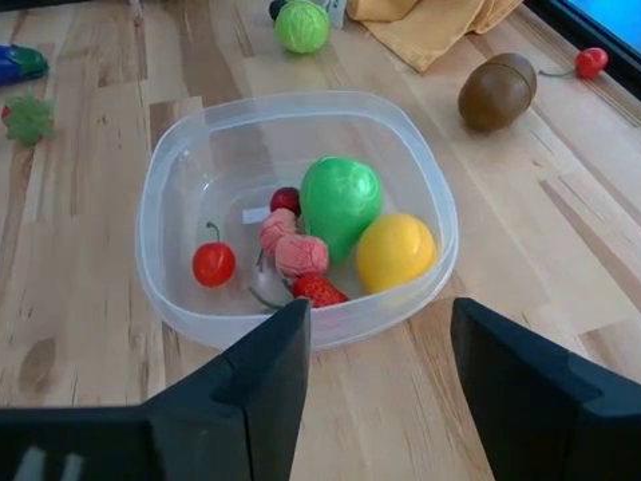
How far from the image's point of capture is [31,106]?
33.6cm

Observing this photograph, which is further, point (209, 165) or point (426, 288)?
point (209, 165)

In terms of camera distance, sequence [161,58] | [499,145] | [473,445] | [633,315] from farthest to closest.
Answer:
[161,58] > [499,145] > [633,315] > [473,445]

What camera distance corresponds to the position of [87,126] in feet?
1.201

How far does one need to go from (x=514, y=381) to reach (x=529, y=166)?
0.288 m

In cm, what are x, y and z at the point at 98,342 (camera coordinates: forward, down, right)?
(24.8, 5.7, -12.3)

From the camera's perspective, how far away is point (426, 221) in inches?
10.06

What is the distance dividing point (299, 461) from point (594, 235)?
23.2 centimetres

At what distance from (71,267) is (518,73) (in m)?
0.339

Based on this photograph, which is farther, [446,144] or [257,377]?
[446,144]

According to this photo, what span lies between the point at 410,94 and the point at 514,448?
35.1cm

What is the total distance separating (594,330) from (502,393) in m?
0.203

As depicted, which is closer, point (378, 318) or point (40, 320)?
point (378, 318)

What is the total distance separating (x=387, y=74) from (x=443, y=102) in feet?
0.207

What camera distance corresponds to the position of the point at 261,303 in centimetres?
25.0

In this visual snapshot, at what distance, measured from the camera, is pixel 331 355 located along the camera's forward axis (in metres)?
0.236

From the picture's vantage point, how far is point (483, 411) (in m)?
0.085

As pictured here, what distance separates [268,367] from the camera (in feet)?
0.232

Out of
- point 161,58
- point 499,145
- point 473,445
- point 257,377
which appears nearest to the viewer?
point 257,377

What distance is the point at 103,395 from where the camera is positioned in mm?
229

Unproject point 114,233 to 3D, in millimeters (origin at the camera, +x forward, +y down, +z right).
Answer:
(295, -4, -135)

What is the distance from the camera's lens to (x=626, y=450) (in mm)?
47

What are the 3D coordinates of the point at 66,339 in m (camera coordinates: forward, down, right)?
(0.249, 0.055, -0.141)
